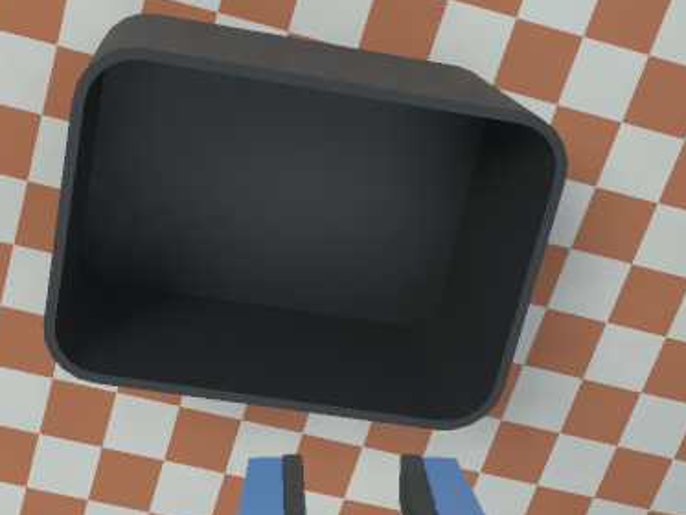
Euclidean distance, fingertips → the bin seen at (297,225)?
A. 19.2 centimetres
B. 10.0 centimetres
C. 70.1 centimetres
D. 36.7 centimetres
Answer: A. 19.2 centimetres
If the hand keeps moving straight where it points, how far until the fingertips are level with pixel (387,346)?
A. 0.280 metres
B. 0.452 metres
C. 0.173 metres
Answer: C. 0.173 metres
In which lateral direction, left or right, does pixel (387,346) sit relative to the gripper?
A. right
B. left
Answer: A. right
